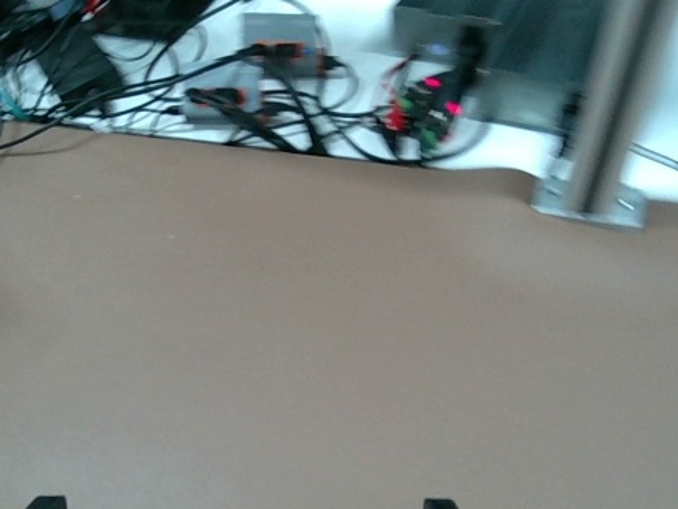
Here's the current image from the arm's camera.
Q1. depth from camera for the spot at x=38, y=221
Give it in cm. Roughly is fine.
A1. 61 cm

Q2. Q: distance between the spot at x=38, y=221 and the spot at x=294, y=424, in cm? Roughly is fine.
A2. 37 cm

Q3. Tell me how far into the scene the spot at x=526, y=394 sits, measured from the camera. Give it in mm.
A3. 436 mm

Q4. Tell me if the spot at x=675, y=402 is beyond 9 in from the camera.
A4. yes

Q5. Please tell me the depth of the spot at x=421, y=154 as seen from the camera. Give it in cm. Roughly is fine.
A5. 60 cm

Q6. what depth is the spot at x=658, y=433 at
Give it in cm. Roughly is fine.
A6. 41 cm

